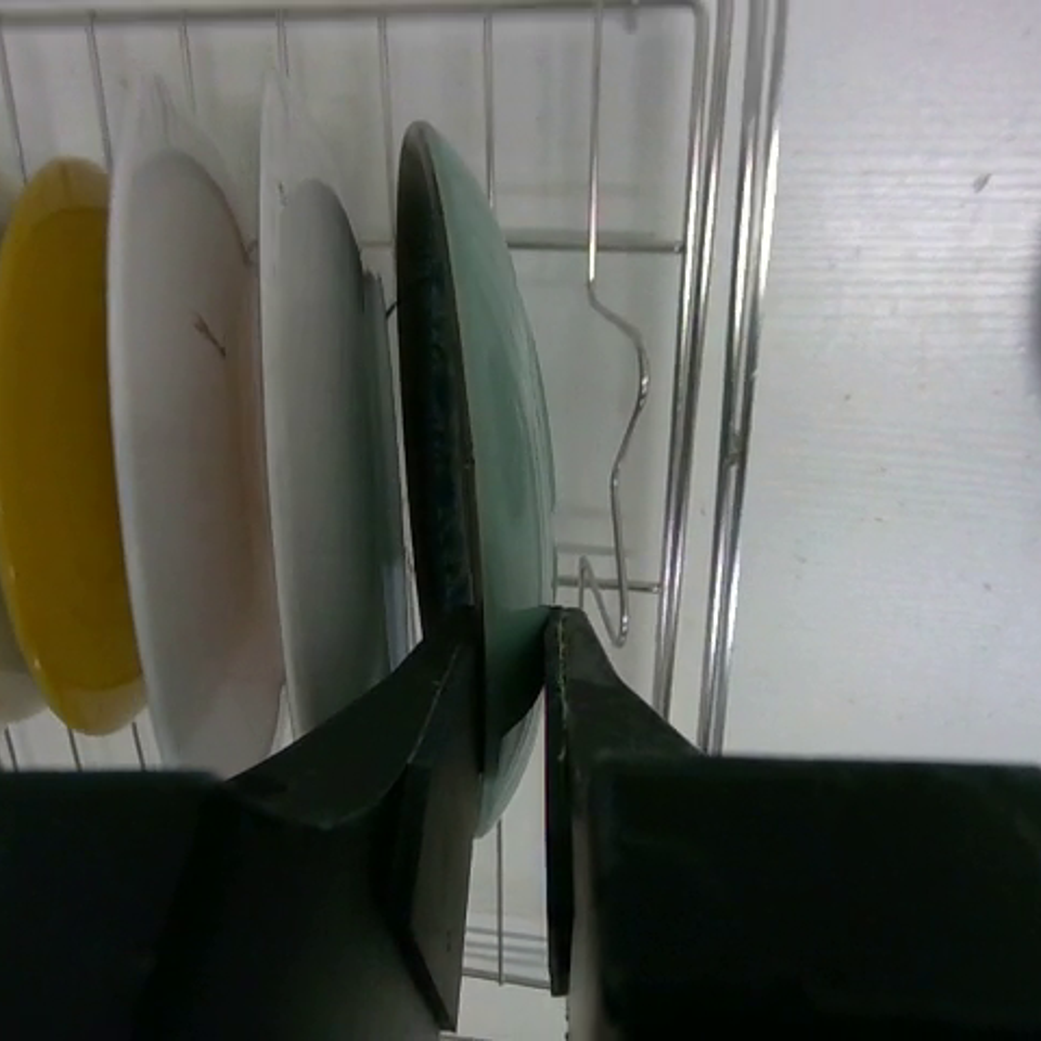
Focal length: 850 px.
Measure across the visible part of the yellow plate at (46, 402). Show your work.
True size ≈ 12.2 cm
Opposite edges: (36, 175), (73, 727)
Size in the image = √((73 − 36)² + (727 − 175)²) = 553 px
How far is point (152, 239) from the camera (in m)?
0.139
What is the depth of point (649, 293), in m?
0.270
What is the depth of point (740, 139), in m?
0.251
